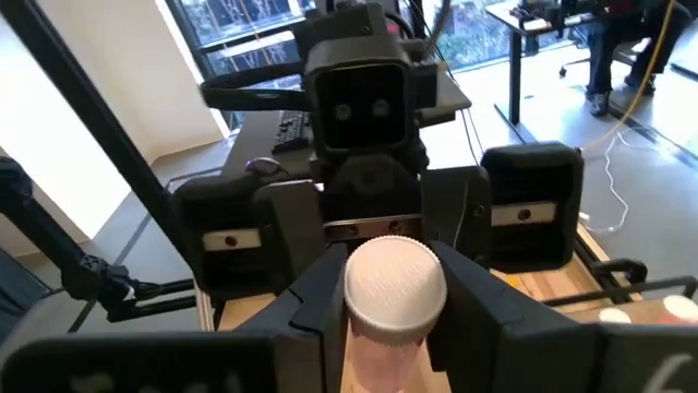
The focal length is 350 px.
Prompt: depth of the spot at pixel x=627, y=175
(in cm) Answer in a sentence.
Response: The distance from the camera to the spot at pixel x=627, y=175 is 202.1cm.

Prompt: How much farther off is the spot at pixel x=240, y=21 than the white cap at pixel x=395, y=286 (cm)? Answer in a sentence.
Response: Along the optical axis, the spot at pixel x=240, y=21 lies beyond the white cap at pixel x=395, y=286 by 314.7cm.

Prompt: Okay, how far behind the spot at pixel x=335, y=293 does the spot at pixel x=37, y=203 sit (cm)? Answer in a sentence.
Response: The range offset of the spot at pixel x=37, y=203 beyond the spot at pixel x=335, y=293 is 58.6cm.

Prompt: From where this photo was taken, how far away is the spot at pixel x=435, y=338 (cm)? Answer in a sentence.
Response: The spot at pixel x=435, y=338 lies at roughly 9.0cm from the camera.

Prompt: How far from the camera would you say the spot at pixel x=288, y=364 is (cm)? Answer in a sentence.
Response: The estimated depth of the spot at pixel x=288, y=364 from the camera is 4.1cm.

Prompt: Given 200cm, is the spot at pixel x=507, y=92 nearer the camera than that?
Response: No

